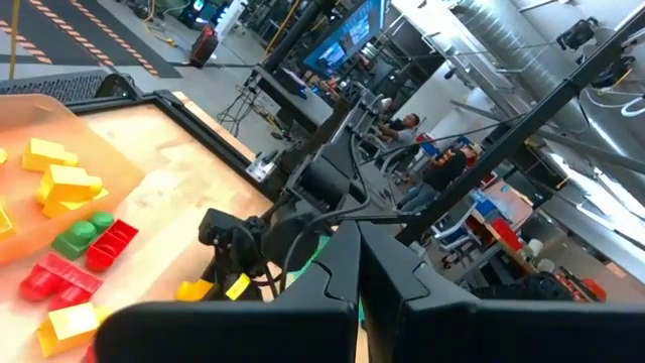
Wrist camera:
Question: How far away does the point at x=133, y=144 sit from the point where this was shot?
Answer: It's roughly 0.616 m from the lens.

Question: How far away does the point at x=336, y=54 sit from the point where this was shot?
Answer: It's roughly 1.448 m from the lens.

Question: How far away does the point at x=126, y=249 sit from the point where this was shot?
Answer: It's roughly 0.444 m from the lens.

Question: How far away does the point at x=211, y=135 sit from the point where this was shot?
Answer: It's roughly 0.836 m from the lens.

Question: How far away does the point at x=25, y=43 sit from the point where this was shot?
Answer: It's roughly 1.858 m from the lens.

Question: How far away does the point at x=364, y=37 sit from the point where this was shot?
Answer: It's roughly 1.512 m from the lens.

